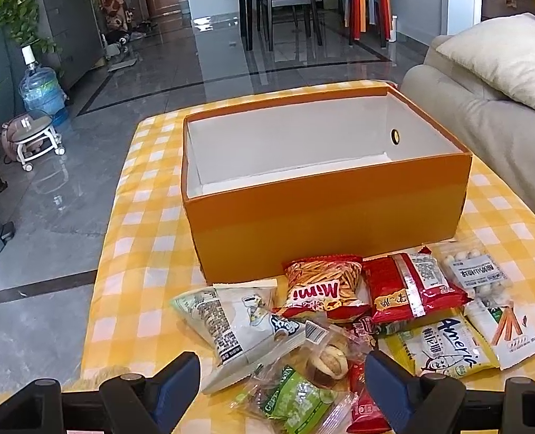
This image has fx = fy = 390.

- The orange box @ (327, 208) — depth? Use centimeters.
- 36.8 cm.
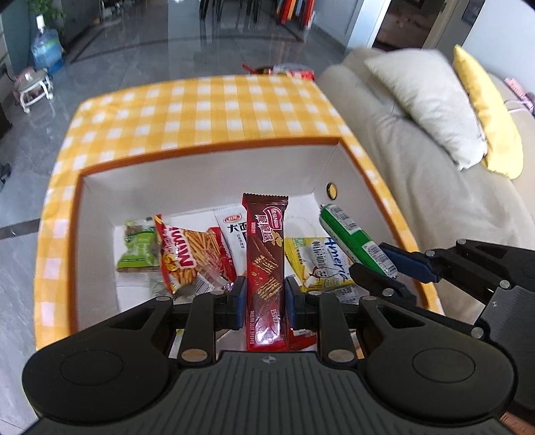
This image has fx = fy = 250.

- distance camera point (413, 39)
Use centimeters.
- 212.9 cm.
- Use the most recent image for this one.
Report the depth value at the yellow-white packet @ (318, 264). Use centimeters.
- 26.5 cm.
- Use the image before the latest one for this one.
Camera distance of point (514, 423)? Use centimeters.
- 6.3 cm.
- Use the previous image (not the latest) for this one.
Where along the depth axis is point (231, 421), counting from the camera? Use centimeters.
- 28.4 cm.
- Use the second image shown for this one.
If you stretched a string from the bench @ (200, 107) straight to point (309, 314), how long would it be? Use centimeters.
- 43.7 cm.
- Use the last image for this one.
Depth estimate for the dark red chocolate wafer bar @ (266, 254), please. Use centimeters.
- 15.0 cm.
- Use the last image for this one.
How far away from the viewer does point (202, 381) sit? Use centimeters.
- 5.0 cm.
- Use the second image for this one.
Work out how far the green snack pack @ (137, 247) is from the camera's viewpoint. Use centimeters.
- 23.6 cm.
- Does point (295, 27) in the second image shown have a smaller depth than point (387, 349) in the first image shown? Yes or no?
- No.
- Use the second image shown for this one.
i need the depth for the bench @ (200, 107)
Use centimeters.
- 42.2 cm.
